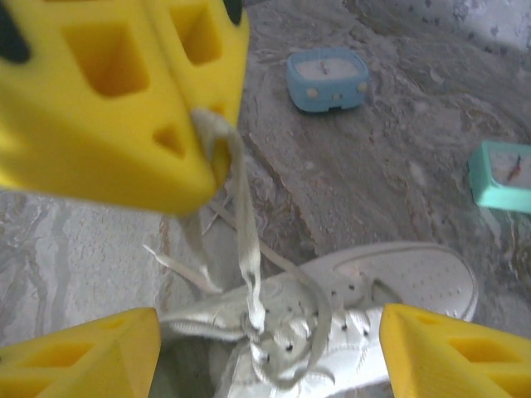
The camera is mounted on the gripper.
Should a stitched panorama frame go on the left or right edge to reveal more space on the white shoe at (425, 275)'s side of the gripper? right
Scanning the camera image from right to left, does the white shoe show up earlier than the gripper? yes
